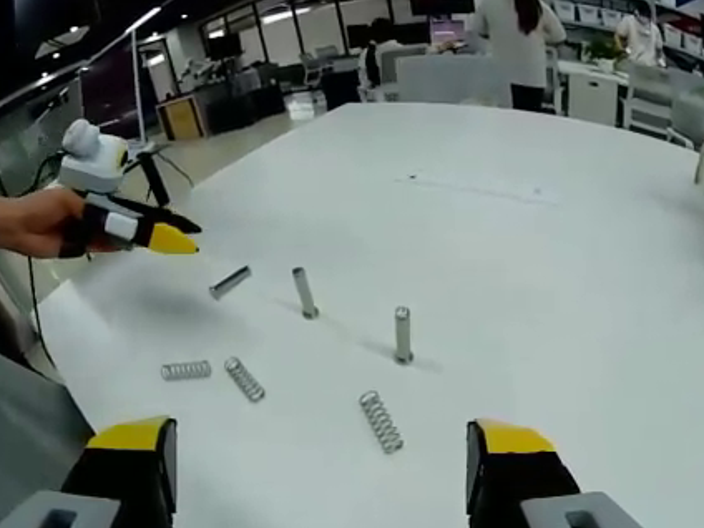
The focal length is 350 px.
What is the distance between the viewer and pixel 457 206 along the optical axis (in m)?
0.490

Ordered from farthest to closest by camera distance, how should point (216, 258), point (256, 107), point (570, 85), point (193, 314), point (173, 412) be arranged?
point (256, 107), point (570, 85), point (216, 258), point (193, 314), point (173, 412)

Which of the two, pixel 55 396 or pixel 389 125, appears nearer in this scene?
pixel 55 396

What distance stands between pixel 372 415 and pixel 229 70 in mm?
5757

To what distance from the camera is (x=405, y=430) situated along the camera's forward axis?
240 millimetres

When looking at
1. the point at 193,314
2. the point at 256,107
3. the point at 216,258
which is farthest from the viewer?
the point at 256,107

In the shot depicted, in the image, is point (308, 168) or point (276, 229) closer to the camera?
point (276, 229)

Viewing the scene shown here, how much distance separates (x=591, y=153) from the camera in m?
0.620

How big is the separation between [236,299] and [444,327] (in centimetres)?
23.3

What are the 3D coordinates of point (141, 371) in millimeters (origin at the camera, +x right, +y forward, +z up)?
(-221, 313, -114)

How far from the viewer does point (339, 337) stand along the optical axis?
0.326m

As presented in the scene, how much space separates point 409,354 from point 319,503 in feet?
0.467

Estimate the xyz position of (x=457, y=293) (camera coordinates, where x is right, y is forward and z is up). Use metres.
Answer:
(0.109, 0.352, -0.029)

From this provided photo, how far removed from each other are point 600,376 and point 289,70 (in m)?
5.805

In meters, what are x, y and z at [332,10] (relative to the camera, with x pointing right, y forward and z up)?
(-0.193, 4.706, 4.171)

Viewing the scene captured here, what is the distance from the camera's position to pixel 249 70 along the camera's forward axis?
184.58 inches

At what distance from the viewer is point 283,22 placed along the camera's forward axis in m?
4.838

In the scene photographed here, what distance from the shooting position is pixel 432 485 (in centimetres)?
20.2

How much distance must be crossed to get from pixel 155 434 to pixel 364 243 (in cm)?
38.2

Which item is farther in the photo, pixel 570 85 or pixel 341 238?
pixel 570 85

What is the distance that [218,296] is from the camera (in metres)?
0.399

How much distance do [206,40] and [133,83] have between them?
5509 mm

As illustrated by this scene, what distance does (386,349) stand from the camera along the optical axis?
1.005ft
